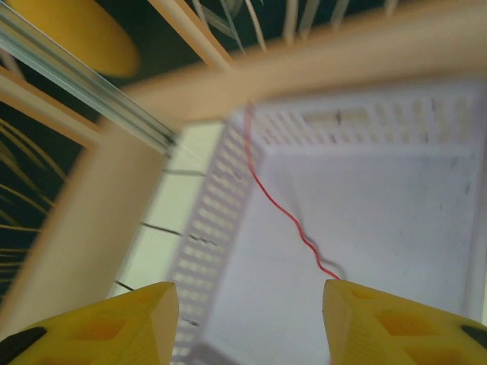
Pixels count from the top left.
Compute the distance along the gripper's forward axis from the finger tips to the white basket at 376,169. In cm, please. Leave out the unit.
21.7
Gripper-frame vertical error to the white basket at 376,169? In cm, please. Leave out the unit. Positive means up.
-5.0
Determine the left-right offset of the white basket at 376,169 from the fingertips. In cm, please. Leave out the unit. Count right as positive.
13.5
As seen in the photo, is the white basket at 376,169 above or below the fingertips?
above
